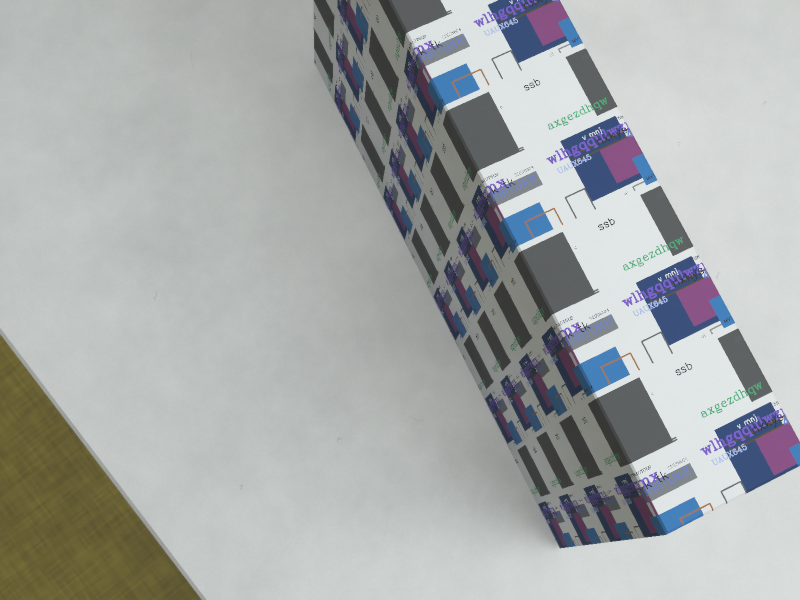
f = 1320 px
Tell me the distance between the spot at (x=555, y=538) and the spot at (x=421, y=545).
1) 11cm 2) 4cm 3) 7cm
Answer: 3
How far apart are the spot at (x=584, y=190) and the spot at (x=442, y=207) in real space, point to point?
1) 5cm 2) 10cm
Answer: 2
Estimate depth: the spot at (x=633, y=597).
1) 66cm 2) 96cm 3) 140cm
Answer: 1
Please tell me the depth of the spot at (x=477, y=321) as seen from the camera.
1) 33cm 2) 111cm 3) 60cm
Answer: 3
